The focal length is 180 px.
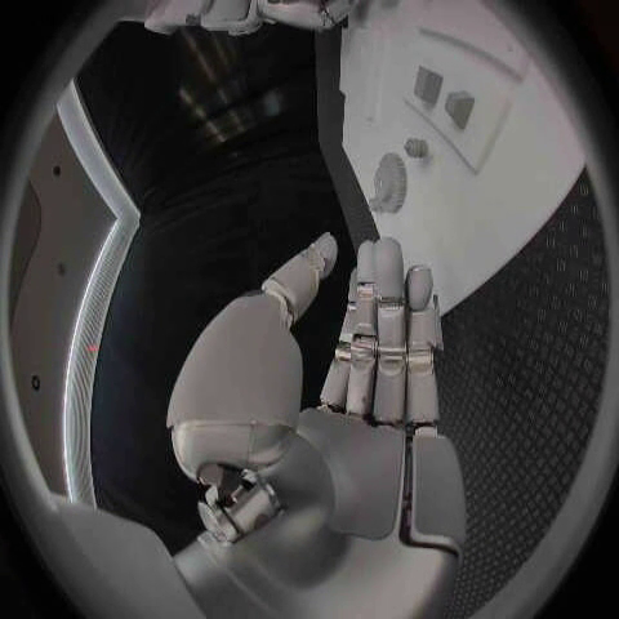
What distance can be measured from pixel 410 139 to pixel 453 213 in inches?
2.38

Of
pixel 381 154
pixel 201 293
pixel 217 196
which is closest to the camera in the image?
pixel 381 154

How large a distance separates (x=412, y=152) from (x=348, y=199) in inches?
10.80

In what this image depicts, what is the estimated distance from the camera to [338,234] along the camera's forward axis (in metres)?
0.899

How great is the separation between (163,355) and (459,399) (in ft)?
4.029

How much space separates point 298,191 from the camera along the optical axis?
1001mm

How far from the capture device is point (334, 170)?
16.58 inches

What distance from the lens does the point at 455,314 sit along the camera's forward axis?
0.134 meters

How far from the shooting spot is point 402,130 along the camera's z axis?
0.137m

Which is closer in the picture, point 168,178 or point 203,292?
point 203,292

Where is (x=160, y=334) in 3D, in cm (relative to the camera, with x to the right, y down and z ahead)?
(-92.6, 11.6, 84.4)

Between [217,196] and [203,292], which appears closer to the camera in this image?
[203,292]

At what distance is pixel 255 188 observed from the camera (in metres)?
1.054

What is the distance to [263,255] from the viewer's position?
2.974 ft

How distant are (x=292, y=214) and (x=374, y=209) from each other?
829mm

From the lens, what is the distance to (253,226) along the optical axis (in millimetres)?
970

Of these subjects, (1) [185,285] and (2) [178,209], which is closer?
(1) [185,285]

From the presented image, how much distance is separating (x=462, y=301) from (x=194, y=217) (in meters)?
1.498

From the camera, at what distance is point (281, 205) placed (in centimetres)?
98.4

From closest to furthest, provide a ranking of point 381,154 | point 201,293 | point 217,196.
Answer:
point 381,154
point 201,293
point 217,196

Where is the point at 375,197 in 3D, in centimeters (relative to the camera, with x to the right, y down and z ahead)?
(8.7, -12.3, 21.3)

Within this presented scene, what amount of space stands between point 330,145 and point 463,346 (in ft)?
1.589

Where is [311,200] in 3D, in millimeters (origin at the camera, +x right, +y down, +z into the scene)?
(-3, -524, 972)
